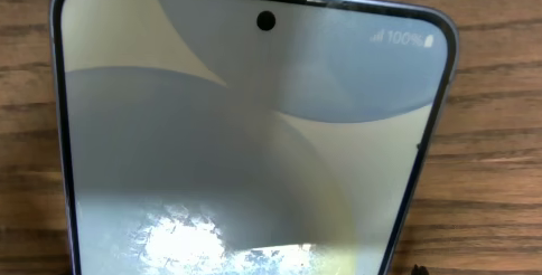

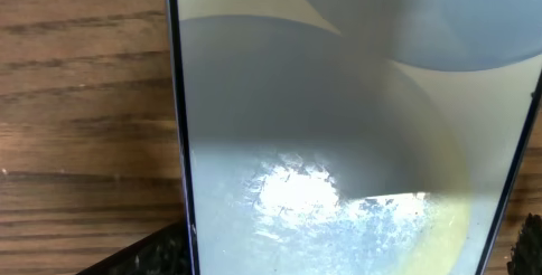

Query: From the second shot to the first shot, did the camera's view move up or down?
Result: up
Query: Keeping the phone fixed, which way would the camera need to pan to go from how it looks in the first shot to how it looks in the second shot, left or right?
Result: left
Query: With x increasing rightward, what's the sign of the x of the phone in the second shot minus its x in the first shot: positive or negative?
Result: positive
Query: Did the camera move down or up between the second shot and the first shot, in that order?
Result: up
